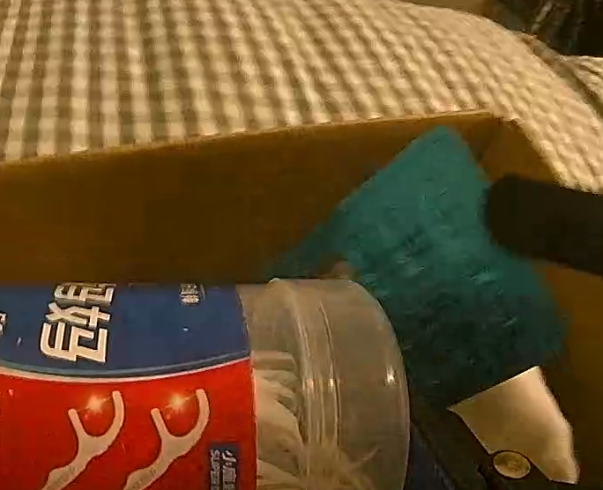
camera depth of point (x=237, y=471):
82 mm
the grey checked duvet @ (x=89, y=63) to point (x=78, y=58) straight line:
9 mm
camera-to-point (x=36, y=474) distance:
74 mm
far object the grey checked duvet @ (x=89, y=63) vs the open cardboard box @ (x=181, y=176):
The grey checked duvet
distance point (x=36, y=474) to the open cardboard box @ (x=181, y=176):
102 mm
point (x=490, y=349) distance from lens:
130 mm
